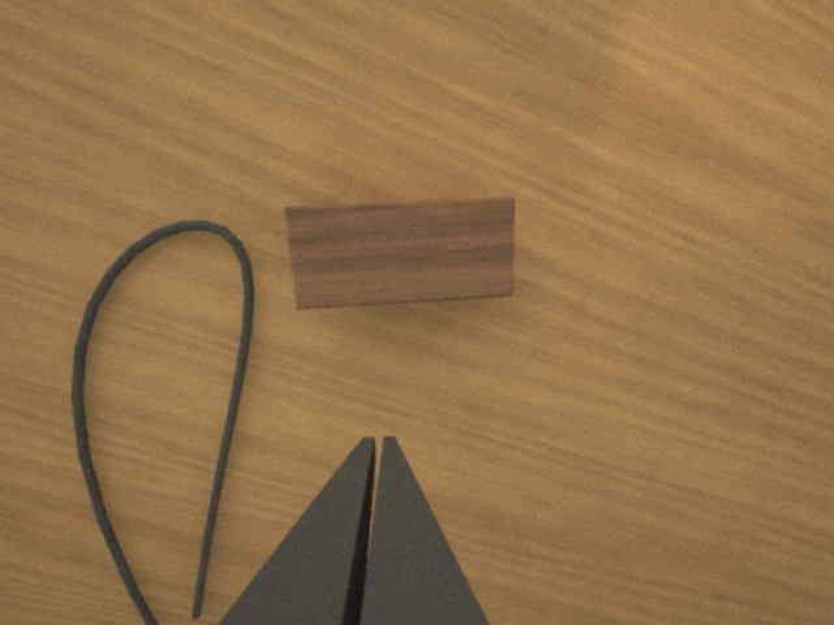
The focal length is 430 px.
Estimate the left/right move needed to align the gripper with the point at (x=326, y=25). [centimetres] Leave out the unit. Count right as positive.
-2
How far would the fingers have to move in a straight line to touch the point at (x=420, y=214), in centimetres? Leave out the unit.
8
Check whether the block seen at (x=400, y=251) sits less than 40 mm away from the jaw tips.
no
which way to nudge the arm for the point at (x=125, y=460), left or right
left
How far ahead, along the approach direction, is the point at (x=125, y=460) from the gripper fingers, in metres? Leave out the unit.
0.06
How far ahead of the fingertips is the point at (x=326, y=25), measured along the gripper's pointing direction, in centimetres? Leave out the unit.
5
